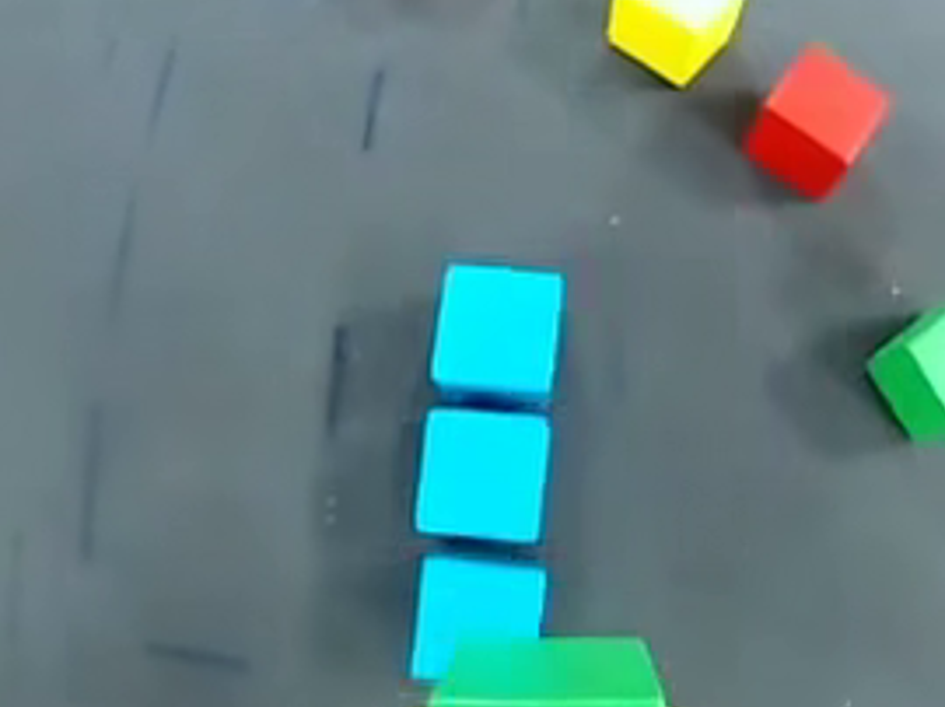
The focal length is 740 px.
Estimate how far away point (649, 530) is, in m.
0.206
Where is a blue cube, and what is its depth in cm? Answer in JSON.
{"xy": [491, 337], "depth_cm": 18.0}
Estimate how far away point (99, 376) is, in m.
0.210
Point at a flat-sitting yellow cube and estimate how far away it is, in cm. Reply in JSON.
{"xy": [677, 8], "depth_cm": 18.9}
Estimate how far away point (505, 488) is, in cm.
17.7
